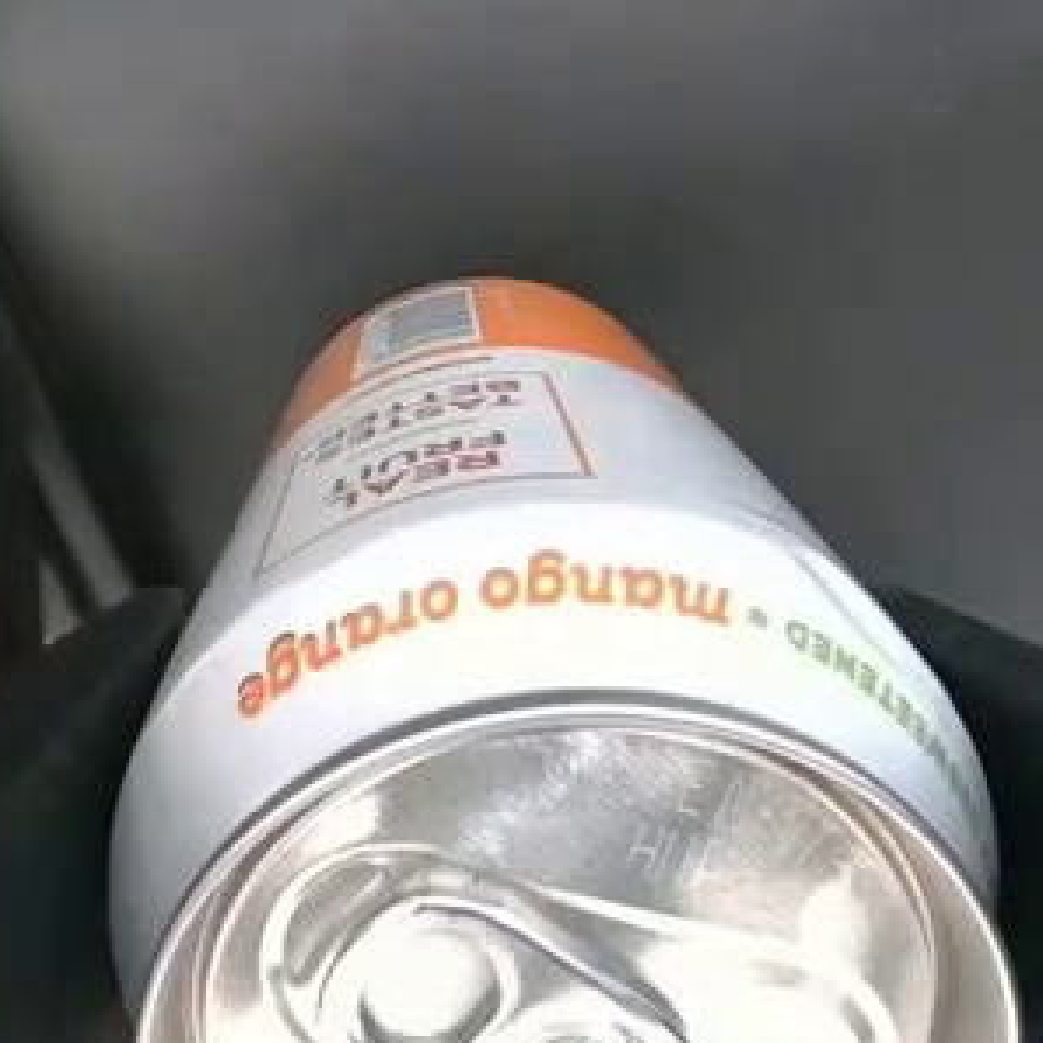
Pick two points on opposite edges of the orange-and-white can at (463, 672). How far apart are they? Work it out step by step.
Physical size ≈ 5.3 cm
Opposite edges: (169, 672), (929, 672)
Size in pixels = 929 - 169 = 760 px
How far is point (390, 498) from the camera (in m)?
0.080
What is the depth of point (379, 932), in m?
0.073
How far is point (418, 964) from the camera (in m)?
0.074
